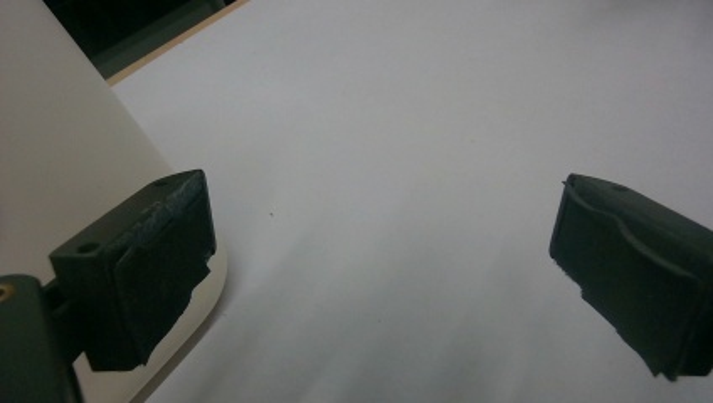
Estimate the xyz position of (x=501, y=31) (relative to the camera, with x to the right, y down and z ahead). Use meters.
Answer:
(0.102, -0.120, 0.254)

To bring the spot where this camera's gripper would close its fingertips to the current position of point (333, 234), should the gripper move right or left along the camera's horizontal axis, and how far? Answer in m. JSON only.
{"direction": "left", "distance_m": 0.020}

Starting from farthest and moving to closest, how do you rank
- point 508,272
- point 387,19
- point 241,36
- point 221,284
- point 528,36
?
point 241,36, point 387,19, point 528,36, point 221,284, point 508,272

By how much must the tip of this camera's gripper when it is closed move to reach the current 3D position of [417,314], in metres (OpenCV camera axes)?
(0.012, 0.039, 0.021)

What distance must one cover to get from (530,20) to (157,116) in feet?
0.95

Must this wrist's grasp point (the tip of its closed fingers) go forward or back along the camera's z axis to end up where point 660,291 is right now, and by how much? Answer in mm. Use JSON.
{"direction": "back", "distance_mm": 48}

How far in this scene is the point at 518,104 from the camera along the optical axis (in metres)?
0.20

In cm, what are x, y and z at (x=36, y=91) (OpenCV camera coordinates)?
(-7.4, -2.6, 8.4)

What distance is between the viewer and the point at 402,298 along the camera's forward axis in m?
0.14

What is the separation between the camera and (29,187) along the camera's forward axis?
84mm

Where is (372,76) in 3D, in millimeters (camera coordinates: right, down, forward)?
(11, -87, 254)

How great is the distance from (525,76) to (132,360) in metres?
0.23

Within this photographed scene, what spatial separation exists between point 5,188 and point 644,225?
0.13 m

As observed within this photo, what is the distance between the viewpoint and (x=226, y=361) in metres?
0.14

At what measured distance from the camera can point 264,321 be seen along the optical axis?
145mm

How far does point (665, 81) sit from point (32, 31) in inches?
9.90

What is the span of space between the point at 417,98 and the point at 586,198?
0.16 m

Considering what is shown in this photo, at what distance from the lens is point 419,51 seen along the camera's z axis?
0.26m

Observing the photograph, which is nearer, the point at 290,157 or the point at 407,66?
the point at 290,157

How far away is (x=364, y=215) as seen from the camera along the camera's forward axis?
0.17 m

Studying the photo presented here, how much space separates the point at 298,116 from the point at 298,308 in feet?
0.45

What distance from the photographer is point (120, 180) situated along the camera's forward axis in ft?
0.34

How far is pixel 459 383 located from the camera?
114 mm

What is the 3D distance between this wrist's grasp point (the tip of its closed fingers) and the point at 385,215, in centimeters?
5.6

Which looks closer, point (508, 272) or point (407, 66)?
point (508, 272)

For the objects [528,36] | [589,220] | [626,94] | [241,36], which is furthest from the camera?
[241,36]
